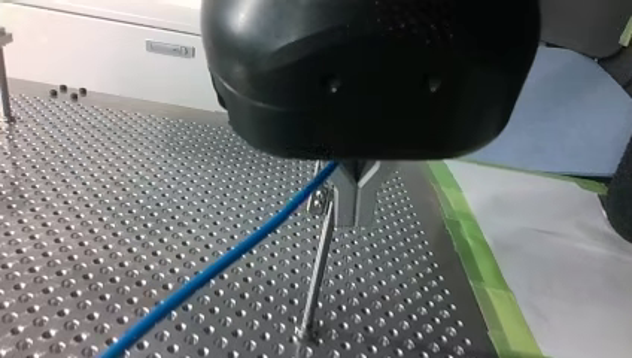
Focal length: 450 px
(1) Is the bench seen at (112, 194) or the post seen at (316, 276) the nearer one?
Solution: The post.
(2) Is the point at (476, 166) or the point at (57, 306) the nearer one?
Solution: The point at (57, 306).
(3) Is the point at (397, 263) or the point at (143, 58) the nearer one?
Solution: The point at (397, 263).
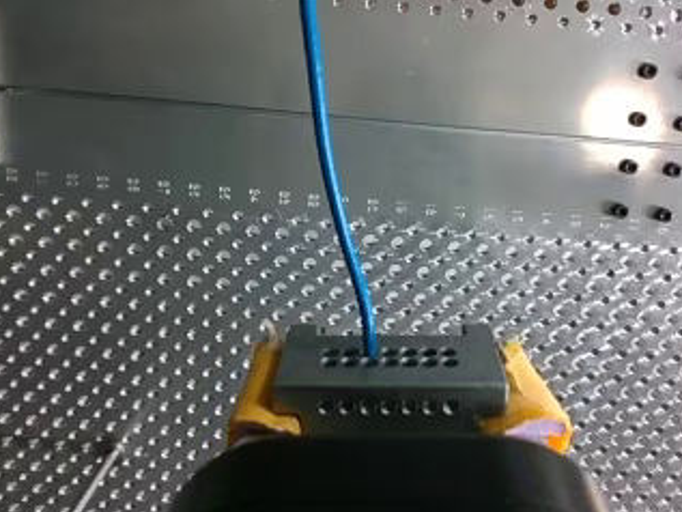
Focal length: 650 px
(4) Is the point at (37, 448) or the point at (336, 59) the nearer one?
Solution: The point at (336, 59).
